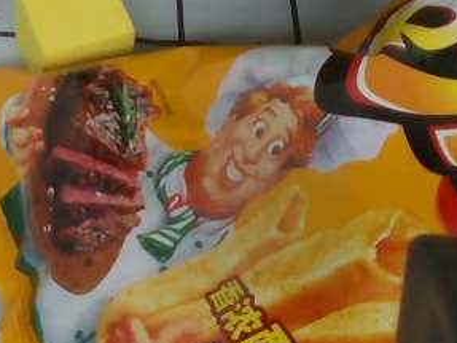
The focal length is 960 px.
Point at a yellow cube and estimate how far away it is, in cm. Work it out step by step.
Pixel: (70, 11)
Edges: (16, 30), (123, 5)
Apparent span = sqrt((123 - 16)^2 + (30 - 5)^2) = 110 px
Actual span ≈ 4.4 cm
Distance = focal length * actual span / apparent span = 960 * 4.4 / 110 = 38.4 cm
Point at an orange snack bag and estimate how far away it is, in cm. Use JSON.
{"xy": [198, 216], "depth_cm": 28.1}
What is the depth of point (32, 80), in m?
0.330
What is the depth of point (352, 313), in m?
0.246
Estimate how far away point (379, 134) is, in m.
0.271
